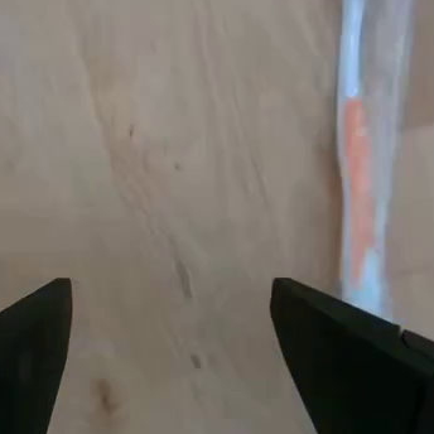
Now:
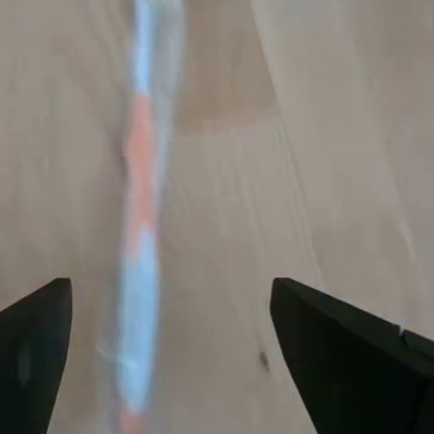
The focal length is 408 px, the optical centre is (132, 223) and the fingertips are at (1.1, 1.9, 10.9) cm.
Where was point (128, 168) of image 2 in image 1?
[343, 180]
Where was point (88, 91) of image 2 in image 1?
[292, 98]
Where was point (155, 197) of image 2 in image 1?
[379, 209]
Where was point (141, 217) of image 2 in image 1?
[363, 234]
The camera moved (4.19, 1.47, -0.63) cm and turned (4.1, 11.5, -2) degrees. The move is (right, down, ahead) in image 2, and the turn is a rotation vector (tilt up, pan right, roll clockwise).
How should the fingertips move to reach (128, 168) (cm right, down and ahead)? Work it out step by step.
Same point in image 1: (343, 180)
Lens distortion: small
Corrected for the turn = (343, 180) rotated by (-4.1, -11.5, 2) degrees = (248, 217)
Shift in x = 248 - 128 = 120 px
Pixels from centre = 248 - 132 = 116 px
Depth = (focal length · move right - pixels from centre · move ahead) / shift = (408 · 4.19 - 116 · (-0.63)) / 120 = (1709.52 - (-73.08)) / 120 = 1782.6 / 120 = 14.9 cm
Right of the camera = (x - centre x) · depth / focal length = (128 - 132) · 14.9 / 408 = -0.1 cm
Down from the camera = (y - centre y) · depth / focal length = (168 - 223) · 14.9 / 408 = -2.0 cm
Offset = (right, down, depth) - fingertips = (-0.1, -2.0, 14.9) - (1.1, 1.9, 10.9) = (-1.2, -3.9, 4.0) cm
Between the fingers? no
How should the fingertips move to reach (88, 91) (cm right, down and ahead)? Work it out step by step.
Same point in image 1: (292, 98)
Lens distortion: small
Corrected for the turn = (292, 98) rotated by (-4.1, -11.5, 2) degrees = (205, 139)
Shift in x = 205 - 88 = 117 px
Pixels from centre = 205 - 132 = 73 px
Depth = (focal length · move right - pixels from centre · move ahead) / shift = (408 · 4.19 - 73 · (-0.63)) / 117 = (1709.52 - (-45.99)) / 117 = 1755.51 / 117 = 15.0 cm
Right of the camera = (x - centre x) · depth / focal length = (88 - 132) · 15.0 / 408 = -1.6 cm
Down from the camera = (y - centre y) · depth / focal length = (91 - 223) · 15.0 / 408 = -4.9 cm
Offset = (right, down, depth) - fingertips = (-1.6, -4.9, 15.0) - (1.1, 1.9, 10.9) = (-2.7, -6.8, 4.1) cm
Between the fingers? no
